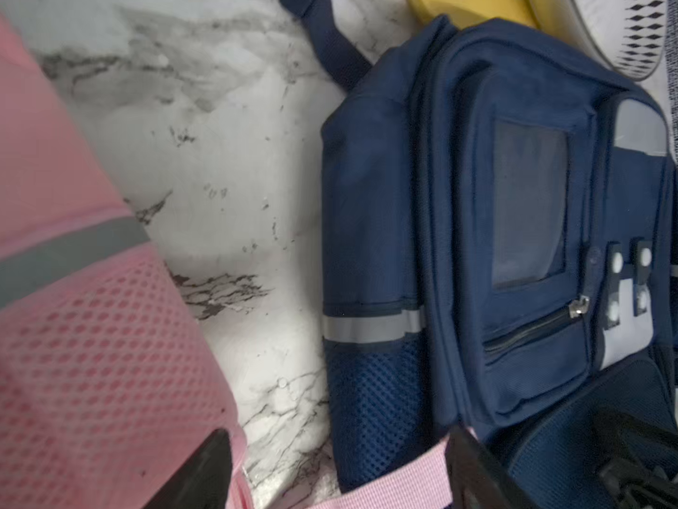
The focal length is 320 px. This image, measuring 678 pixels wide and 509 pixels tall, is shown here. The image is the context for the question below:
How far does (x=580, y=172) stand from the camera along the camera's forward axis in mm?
207

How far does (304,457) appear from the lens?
0.153 meters

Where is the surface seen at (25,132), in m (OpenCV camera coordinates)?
(-0.086, -0.031, 0.085)

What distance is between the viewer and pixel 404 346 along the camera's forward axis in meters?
0.141

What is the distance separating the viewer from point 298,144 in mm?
159

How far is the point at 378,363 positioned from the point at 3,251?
0.125m

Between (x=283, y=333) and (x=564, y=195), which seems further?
(x=564, y=195)

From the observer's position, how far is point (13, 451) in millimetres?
73

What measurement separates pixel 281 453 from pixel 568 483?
0.178m

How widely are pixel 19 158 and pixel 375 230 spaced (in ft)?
0.376

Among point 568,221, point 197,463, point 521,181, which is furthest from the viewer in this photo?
point 568,221

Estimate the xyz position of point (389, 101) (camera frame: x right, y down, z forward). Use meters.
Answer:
(0.022, -0.063, 0.141)

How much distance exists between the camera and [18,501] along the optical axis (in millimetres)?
73

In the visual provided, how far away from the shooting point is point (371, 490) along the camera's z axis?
0.137m

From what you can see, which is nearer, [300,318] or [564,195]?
[300,318]

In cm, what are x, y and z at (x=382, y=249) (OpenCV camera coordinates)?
(1.8, -0.2, 13.6)

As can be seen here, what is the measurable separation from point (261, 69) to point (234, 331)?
0.375ft

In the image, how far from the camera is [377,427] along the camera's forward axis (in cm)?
13.8

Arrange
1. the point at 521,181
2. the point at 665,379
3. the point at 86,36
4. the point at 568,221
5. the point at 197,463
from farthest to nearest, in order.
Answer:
1. the point at 665,379
2. the point at 568,221
3. the point at 521,181
4. the point at 86,36
5. the point at 197,463

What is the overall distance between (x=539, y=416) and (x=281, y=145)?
0.666 feet

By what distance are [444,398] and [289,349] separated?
0.240 ft

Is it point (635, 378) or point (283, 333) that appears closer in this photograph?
point (283, 333)

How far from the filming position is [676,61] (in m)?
0.459
